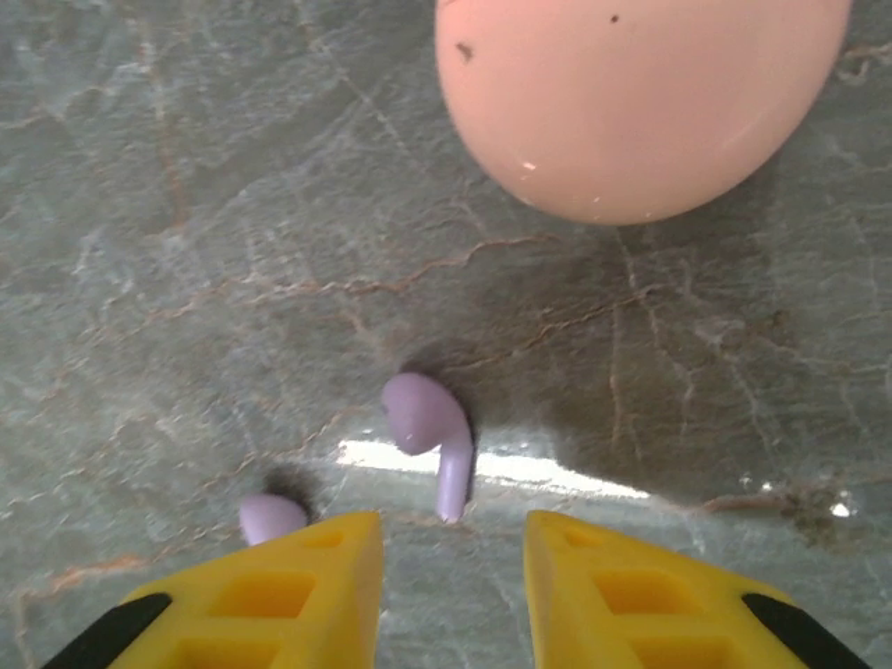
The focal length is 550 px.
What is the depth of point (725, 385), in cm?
9.1
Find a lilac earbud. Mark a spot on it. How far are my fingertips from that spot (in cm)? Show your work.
Where the fingertips would meet: pixel (453, 535), depth ≈ 9.3 cm
Lilac earbud: pixel (425, 417), depth ≈ 10.2 cm
Forward = object depth - fingertip depth = 10.2 - 9.3 = 0.9 cm
Right of the fingertips ≈ -0.5 cm
Down from the fingertips ≈ -1.9 cm
Total distance = √(forward² + right² + down²) = √(0.9² + (-0.5)² + (-1.9)²) = 2.2 cm
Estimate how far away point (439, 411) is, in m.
0.103
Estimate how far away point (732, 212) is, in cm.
8.3
